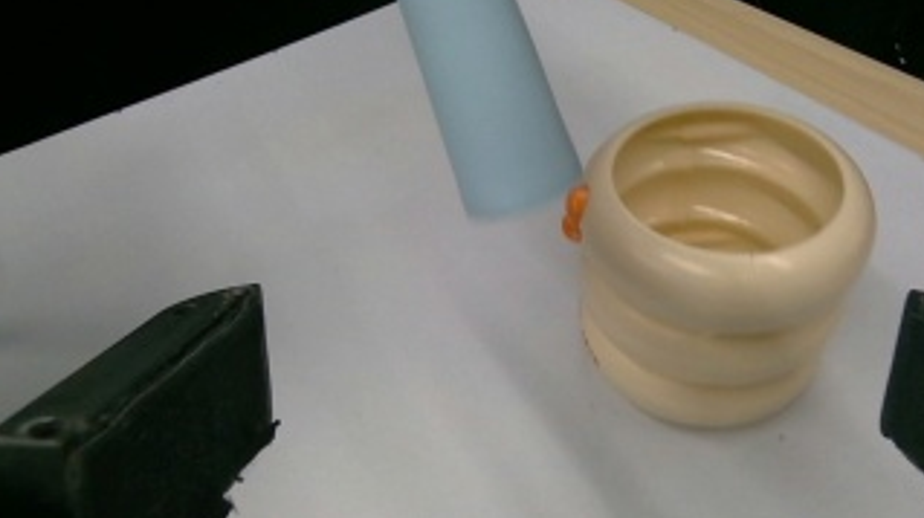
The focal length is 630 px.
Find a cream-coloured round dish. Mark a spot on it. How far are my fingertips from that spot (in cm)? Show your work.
Where the fingertips would meet: pixel (561, 294), depth: about 11.2 cm
Cream-coloured round dish: pixel (728, 221), depth: about 27.7 cm
Ahead = object depth - fingertip depth = 27.7 - 11.2 = 16.5 cm
Right of the fingertips: about 8.6 cm
Down from the fingertips: about -2.2 cm
Total distance = sqrt(ahead^2 + right^2 + down^2) = sqrt(16.5^2 + 8.6^2 + (-2.2)^2) = 18.7 cm
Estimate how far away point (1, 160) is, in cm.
44.5
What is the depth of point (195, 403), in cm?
7.0
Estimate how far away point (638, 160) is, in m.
0.253
